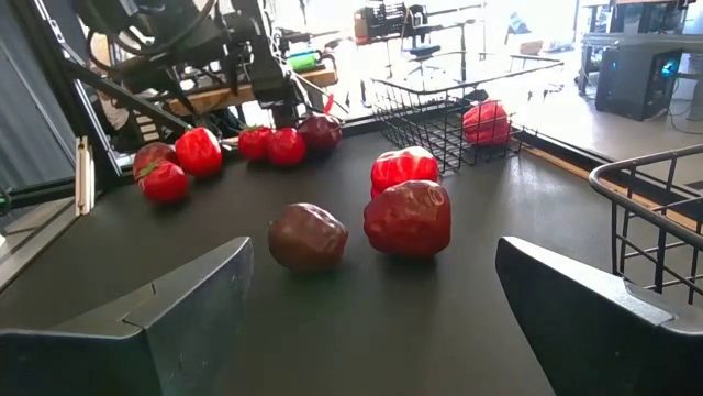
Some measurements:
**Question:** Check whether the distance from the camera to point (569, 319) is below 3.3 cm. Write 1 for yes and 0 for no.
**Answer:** 0

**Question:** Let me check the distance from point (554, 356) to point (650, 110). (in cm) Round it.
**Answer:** 411

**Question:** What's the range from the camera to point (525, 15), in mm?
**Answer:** 3706

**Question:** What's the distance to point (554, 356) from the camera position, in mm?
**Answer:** 83

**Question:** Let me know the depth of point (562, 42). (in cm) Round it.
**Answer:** 379

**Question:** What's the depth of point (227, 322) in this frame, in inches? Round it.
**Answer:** 3

